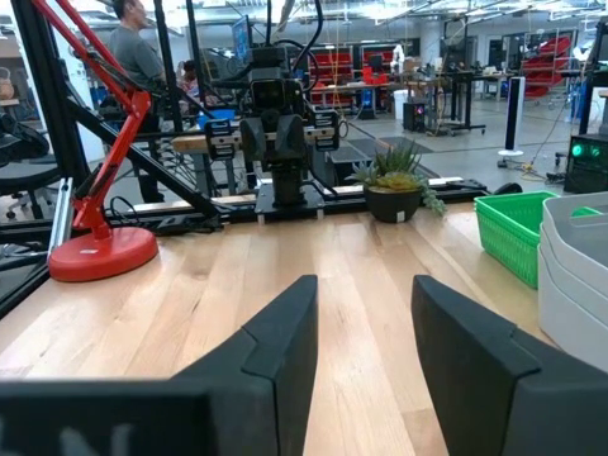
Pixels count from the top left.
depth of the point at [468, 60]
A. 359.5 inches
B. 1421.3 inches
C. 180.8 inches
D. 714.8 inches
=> C
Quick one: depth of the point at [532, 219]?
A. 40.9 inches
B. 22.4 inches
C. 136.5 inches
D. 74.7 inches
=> B
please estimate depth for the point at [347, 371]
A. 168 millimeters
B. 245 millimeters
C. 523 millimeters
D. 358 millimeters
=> D
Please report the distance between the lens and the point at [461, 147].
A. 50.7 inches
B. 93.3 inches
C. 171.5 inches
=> C
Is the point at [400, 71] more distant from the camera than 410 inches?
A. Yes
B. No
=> B
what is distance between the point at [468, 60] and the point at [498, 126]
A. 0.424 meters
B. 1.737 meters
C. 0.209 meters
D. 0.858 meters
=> D
